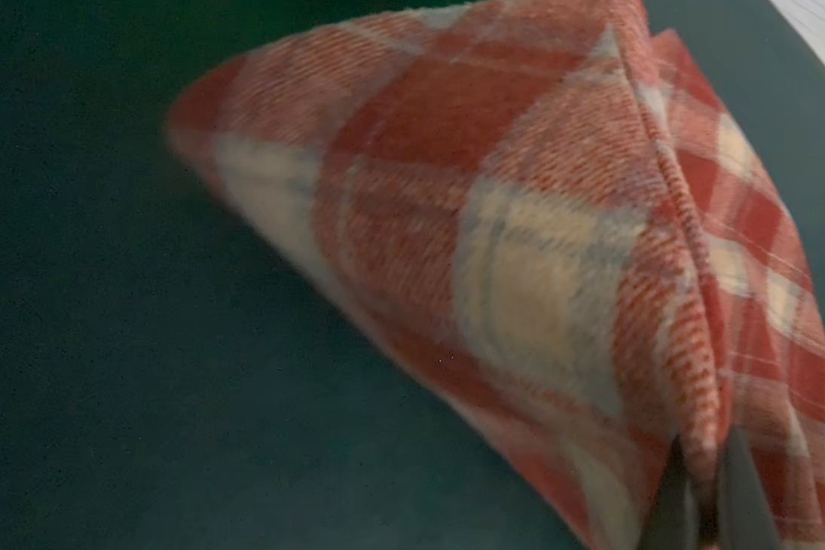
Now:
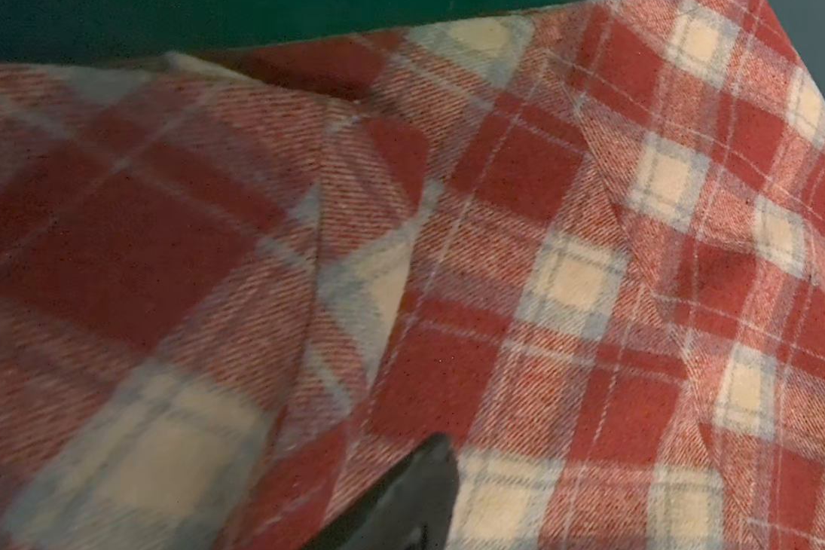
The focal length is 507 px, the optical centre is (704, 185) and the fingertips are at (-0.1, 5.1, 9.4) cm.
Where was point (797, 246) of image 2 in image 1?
[738, 270]
